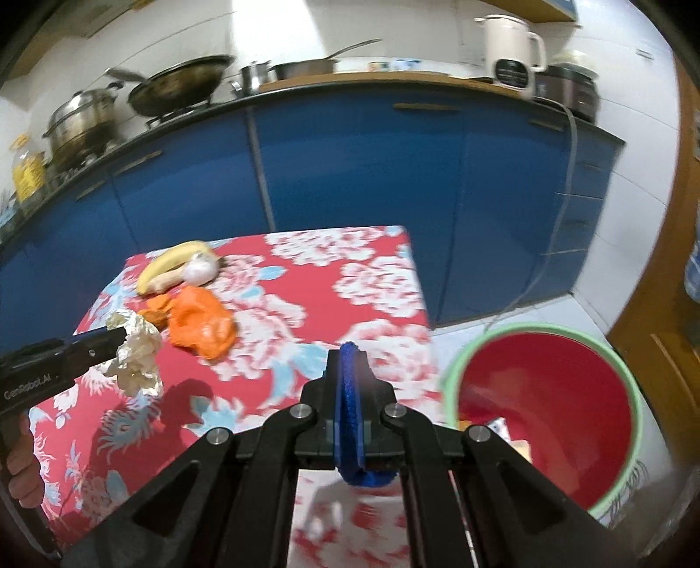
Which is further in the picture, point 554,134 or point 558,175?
point 558,175

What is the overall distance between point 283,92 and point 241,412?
517 millimetres

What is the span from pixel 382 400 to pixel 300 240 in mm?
355

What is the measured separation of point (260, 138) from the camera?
1.525 ft

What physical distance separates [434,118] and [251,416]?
616 mm

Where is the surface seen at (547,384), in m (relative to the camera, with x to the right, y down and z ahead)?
(0.276, 0.132, 0.280)

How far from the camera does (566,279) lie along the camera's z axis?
0.895 meters

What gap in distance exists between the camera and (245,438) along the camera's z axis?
6.9 centimetres

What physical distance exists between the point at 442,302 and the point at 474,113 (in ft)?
1.887

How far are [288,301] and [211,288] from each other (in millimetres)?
123

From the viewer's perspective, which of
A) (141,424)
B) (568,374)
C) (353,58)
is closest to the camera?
(141,424)

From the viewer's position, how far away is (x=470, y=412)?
0.367m

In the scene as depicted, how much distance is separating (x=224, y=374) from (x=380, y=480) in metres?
0.194

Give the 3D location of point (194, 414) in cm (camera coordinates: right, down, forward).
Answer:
(-13.7, 11.1, 19.1)

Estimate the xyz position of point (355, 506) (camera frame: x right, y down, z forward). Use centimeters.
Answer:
(0.4, 14.4, 13.5)

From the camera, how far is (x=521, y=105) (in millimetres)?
452

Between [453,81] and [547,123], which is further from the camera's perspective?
[547,123]

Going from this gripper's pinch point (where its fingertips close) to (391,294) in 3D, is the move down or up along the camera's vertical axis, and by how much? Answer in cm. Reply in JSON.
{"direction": "up", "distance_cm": 3.1}

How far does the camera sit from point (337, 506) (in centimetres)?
13.6

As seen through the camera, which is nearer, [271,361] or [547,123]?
[271,361]

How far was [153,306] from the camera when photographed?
292 mm

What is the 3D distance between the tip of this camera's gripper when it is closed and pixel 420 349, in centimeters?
12.5

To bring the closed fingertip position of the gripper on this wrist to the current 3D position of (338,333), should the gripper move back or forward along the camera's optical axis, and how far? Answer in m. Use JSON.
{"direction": "forward", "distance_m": 0.130}

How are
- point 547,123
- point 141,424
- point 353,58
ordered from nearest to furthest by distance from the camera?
1. point 141,424
2. point 547,123
3. point 353,58

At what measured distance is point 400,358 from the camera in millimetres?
230

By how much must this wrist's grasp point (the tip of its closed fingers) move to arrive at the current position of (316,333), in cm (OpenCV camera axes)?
(-3.3, 0.7, 13.2)

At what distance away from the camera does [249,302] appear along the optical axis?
304mm
